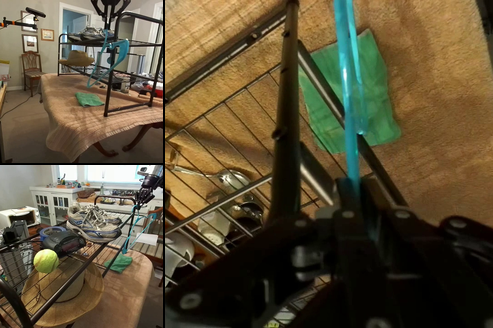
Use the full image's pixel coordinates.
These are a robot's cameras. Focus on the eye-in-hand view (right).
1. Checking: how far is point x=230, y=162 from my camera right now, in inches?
Approximately 22.2in.
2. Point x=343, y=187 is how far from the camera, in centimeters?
Approximately 15.7cm.
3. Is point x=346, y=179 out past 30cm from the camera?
No.
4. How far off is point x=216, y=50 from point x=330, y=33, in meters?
Approximately 0.158m.
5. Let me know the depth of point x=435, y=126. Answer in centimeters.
Approximately 56.3cm.
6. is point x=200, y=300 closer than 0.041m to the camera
No.
